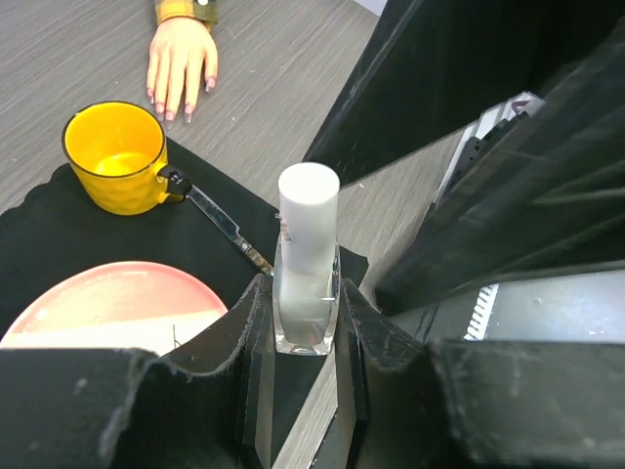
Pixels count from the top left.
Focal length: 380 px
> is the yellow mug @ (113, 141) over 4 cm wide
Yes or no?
Yes.
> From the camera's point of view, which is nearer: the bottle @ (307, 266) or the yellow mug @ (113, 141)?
The bottle.
